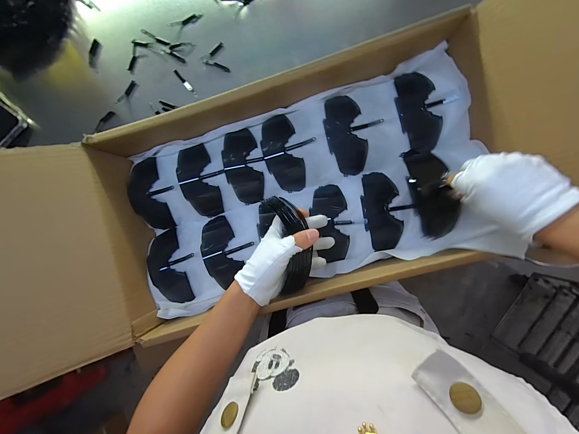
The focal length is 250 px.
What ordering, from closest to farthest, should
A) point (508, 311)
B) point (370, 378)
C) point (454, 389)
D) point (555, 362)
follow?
point (454, 389), point (370, 378), point (555, 362), point (508, 311)

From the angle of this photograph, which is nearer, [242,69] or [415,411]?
[415,411]

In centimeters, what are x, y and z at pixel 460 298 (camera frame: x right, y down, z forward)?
(84.6, 40.6, 123.0)

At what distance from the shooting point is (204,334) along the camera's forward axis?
0.293 metres

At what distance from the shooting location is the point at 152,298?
41.5 cm

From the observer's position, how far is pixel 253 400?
18.1cm

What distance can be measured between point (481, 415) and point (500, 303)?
55.79 inches

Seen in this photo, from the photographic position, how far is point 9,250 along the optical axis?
40.0cm

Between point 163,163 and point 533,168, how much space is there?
0.517 m

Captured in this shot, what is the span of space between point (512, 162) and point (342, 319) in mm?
254

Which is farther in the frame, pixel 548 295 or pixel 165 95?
pixel 548 295

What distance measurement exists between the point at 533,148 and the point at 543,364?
1.156m

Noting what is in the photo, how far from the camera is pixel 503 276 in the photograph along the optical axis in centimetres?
119.7

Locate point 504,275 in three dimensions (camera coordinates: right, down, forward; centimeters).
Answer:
(103.7, 28.2, 119.8)

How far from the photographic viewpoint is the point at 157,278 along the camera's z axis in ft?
1.405

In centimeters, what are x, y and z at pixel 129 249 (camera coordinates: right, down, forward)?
(-26.2, 5.3, 40.7)

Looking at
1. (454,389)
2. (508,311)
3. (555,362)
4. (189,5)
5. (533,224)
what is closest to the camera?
(454,389)

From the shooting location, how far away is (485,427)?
0.138 metres

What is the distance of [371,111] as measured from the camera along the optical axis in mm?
404

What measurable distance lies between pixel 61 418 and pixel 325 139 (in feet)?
5.148

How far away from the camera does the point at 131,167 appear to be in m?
0.455

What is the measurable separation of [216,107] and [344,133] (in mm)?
202

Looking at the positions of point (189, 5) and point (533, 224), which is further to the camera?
point (189, 5)
